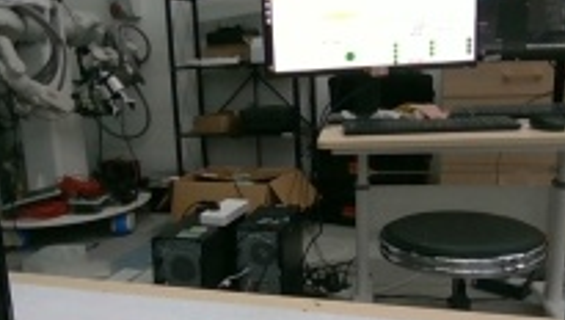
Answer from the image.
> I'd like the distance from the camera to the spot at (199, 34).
Somewhere near 11.4 ft.
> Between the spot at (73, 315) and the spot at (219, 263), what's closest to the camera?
The spot at (73, 315) sits closer.
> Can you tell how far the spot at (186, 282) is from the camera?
It's roughly 5.7 ft from the lens.
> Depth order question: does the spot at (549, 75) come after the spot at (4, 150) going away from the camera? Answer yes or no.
No.
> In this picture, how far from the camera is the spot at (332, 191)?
Looks like 9.9 ft.
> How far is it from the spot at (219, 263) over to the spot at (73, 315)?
About 4.3 ft, straight-line.
